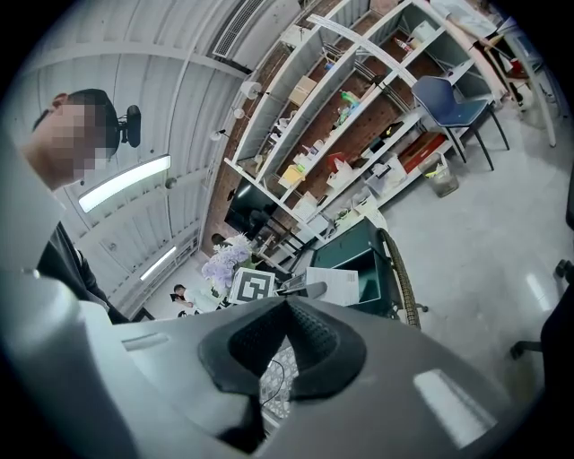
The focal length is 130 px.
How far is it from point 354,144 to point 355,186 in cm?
58.4

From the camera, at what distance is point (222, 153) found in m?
2.267

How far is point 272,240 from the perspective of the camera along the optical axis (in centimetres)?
291.3

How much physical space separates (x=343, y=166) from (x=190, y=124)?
2.268 m

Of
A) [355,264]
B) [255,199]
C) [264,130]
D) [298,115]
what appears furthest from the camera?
[255,199]

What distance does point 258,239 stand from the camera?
304.9 centimetres

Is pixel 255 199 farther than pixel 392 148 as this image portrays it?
Yes

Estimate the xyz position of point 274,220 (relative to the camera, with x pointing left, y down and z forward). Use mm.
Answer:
(213, -157, 2338)

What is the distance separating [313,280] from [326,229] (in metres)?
2.232

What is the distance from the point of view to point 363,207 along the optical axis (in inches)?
53.63

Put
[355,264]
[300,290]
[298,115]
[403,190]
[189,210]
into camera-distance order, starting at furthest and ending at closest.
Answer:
[189,210] > [403,190] > [298,115] > [355,264] > [300,290]

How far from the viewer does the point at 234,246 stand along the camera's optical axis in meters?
0.315

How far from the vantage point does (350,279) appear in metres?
0.295

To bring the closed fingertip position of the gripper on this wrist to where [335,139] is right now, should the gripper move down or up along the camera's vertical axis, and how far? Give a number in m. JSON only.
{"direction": "up", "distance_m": 0.941}

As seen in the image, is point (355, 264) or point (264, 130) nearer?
point (355, 264)

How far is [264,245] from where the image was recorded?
270.1cm

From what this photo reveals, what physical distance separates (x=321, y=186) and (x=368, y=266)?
1936 millimetres

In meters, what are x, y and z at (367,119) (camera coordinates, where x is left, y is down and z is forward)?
(-1.033, -1.426, 1.312)

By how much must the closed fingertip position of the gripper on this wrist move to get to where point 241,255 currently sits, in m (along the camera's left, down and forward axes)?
(0.103, 0.008, 0.210)

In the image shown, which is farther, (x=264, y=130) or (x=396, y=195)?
(x=264, y=130)

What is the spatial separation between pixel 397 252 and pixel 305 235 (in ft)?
7.881

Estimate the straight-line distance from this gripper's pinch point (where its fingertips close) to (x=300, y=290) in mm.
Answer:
163

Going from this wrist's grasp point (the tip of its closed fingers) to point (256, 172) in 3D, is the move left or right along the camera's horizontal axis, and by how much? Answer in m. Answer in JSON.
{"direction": "left", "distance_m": 0.417}

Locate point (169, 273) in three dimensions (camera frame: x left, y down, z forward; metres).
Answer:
(3.876, 1.454, 3.554)

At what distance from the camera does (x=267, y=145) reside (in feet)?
6.370

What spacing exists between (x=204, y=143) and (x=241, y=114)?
1247 mm

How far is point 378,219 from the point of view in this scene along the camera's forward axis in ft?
4.052
